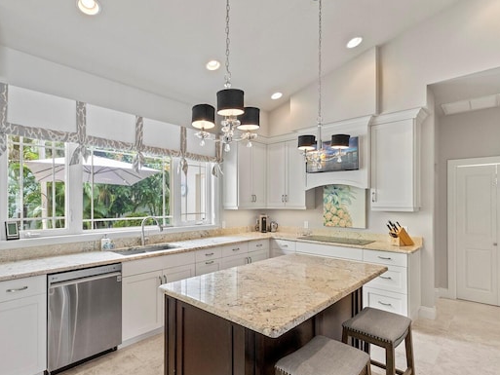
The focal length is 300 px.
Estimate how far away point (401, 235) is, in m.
3.65
